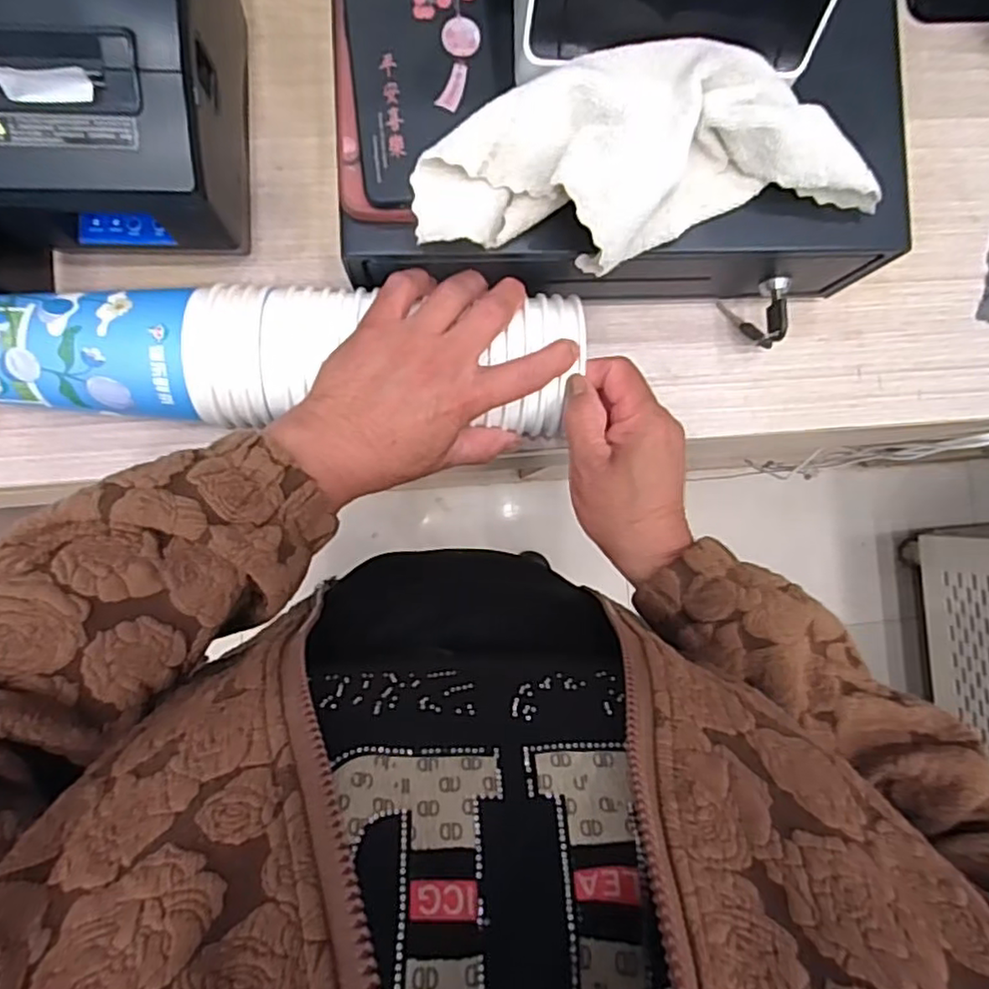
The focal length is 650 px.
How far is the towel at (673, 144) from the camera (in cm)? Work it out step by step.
Opposite edges: (416, 240), (846, 138)
True size ~ 23.4 cm
Size in pixels = sqrt((846 - 416)**2 + (240 - 138)**2) = 442 px
Distance from the camera = focal length * true size / size in pixels = 650 * 23.4 / 442 = 34.4 cm
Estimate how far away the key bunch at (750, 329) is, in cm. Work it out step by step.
Opposite edges: (716, 307), (787, 307)
True size ~ 4.9 cm
Size in pixels = 787 - 716 = 71 px
Distance from the camera = focal length * true size / size in pixels = 650 * 4.9 / 71 = 44.9 cm
